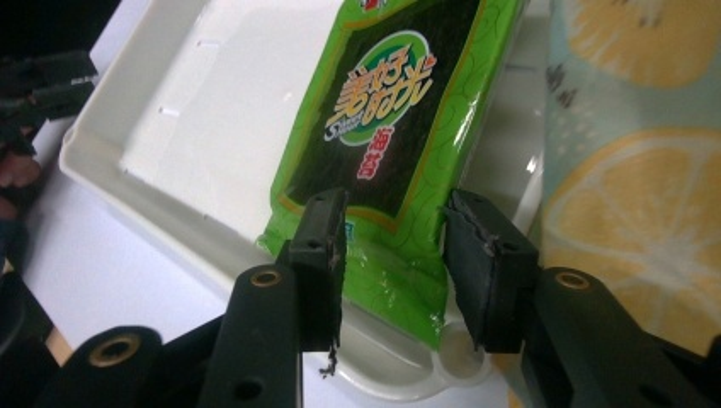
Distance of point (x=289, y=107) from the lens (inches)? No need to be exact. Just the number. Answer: 9
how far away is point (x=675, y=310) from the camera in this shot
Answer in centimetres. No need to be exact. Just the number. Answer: 8
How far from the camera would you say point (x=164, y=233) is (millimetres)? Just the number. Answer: 195
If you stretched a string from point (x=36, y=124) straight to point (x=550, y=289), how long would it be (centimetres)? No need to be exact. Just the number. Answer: 36
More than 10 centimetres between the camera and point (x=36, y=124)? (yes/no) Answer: yes
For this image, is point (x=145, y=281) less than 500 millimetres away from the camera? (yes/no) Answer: yes
